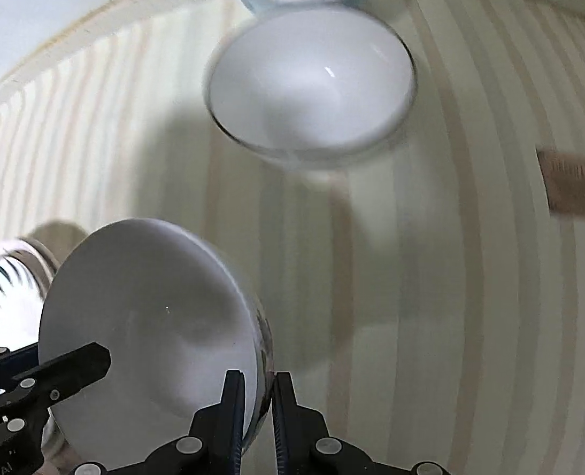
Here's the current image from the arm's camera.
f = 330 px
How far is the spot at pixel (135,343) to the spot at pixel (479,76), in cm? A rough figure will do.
I'd say 30 cm.
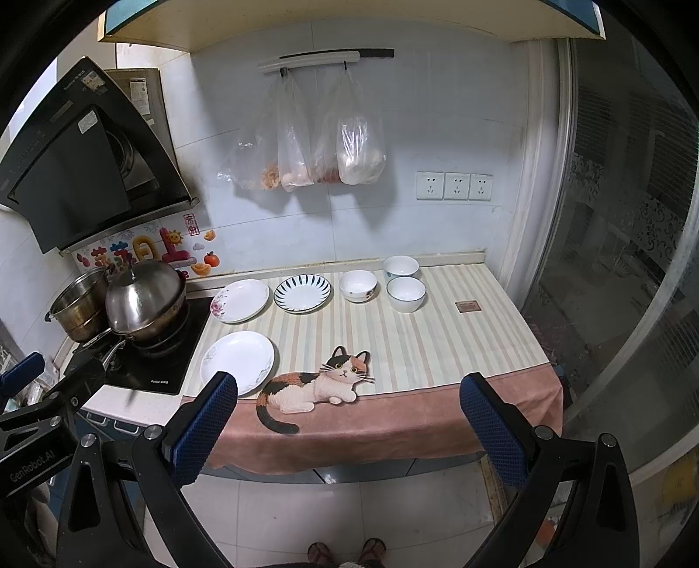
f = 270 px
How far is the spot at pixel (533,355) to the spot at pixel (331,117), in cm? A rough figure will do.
I'd say 79 cm.
